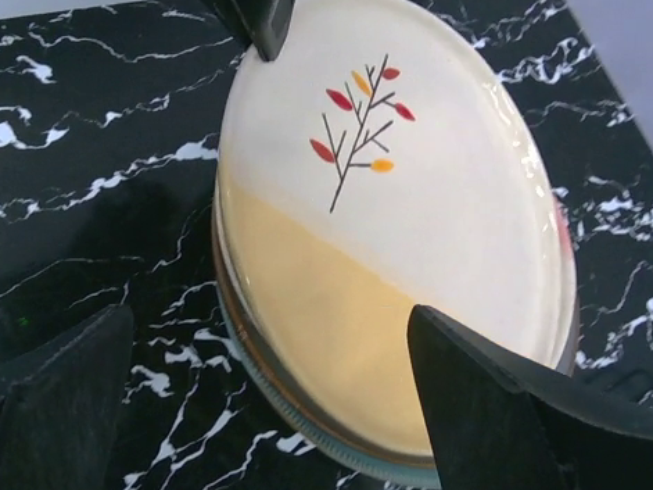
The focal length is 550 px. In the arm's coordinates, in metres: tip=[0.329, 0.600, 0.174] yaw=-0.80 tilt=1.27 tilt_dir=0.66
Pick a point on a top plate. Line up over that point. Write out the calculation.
Top plate: pixel (387, 88)
Where the gripper would land: (173, 389)
Gap right in the picture ≈ 0.072 m
Gap up in the picture ≈ 0.125 m
Picture right, in the arm's axes = (cos(yaw), sin(yaw)) = (cos(-0.80), sin(-0.80)) = (0.697, -0.717)
Picture up, in the arm's axes = (-sin(yaw), cos(yaw)) = (0.717, 0.697)
Move = gap right × picture right + gap up × picture up = 0.072 × (0.697, -0.717) + 0.125 × (0.717, 0.697) = (0.140, 0.036) m
Goal = tip + move = (0.329, 0.600) + (0.140, 0.036) = (0.469, 0.636) m
Length of the move = √(0.140² + 0.036²) = 0.145 m
Lined up to begin with (within 0.02 m)? 0.145 ≥ 0.02, so no
